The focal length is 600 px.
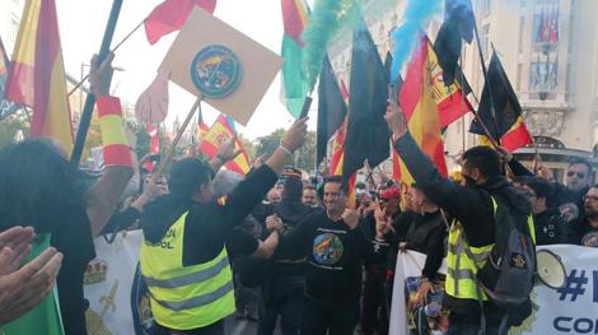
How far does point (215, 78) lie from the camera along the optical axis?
3979 millimetres

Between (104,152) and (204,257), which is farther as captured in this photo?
(204,257)

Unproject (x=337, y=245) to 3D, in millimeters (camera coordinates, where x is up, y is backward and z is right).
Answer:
(-647, -5022, 324)

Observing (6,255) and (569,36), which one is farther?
(569,36)

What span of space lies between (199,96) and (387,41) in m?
2.11

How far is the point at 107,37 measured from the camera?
2627 millimetres

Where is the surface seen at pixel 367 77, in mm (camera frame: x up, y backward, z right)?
(666, -4438, 502)

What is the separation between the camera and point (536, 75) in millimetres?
37927

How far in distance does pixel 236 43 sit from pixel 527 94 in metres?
38.2

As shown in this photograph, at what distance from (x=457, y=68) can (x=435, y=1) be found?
35.9 inches

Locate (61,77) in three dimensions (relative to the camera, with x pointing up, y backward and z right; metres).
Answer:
(0.55, -3.76, -1.45)

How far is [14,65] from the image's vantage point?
401 centimetres

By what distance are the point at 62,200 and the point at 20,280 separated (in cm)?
83

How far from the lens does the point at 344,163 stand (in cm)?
436

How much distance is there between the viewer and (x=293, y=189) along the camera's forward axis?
661cm

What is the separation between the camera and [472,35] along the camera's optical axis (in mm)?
4960

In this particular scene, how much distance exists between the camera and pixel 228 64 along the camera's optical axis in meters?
3.98

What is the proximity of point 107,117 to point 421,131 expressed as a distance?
300 cm

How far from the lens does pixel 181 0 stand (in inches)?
205

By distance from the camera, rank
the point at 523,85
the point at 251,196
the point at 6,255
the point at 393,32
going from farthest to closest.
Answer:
the point at 523,85 → the point at 393,32 → the point at 251,196 → the point at 6,255

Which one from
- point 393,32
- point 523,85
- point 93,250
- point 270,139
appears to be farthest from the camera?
point 270,139

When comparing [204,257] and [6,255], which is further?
[204,257]

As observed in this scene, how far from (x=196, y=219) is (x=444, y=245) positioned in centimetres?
235
